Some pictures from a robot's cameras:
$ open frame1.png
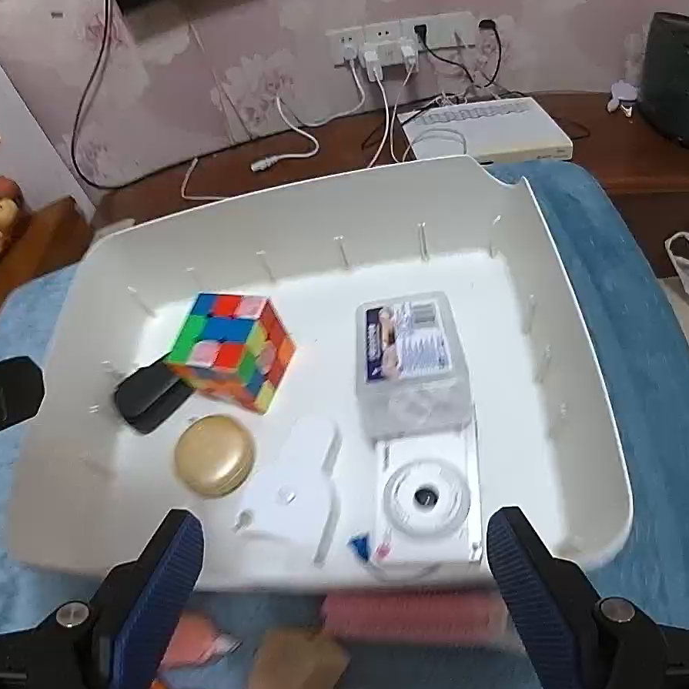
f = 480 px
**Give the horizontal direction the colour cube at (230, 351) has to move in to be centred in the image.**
right

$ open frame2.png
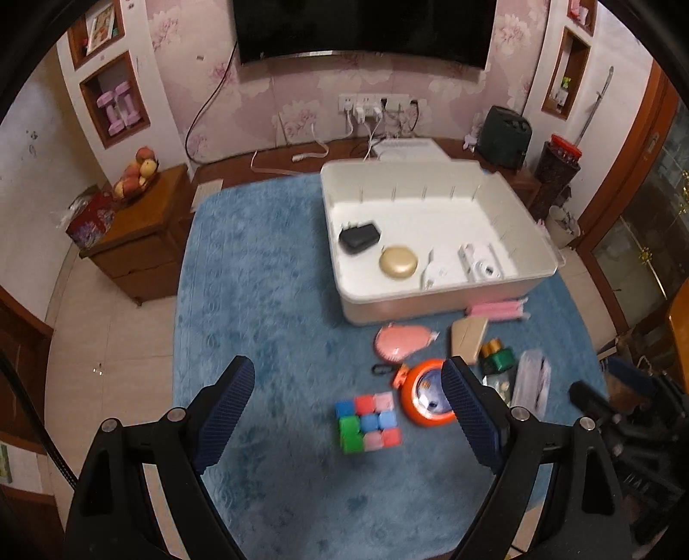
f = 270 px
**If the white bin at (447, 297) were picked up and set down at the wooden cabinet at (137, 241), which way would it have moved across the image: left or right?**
left

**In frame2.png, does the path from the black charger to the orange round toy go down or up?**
down

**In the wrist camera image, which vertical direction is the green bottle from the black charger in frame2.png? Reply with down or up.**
down

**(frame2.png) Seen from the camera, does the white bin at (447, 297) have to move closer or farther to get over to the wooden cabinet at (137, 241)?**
farther

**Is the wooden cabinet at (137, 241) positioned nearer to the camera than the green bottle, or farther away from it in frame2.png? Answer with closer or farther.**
farther

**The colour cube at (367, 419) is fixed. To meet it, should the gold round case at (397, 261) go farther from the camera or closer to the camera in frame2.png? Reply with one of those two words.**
closer

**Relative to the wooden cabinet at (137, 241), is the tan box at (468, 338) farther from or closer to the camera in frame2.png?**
closer

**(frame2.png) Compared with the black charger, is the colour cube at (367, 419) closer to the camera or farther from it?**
closer

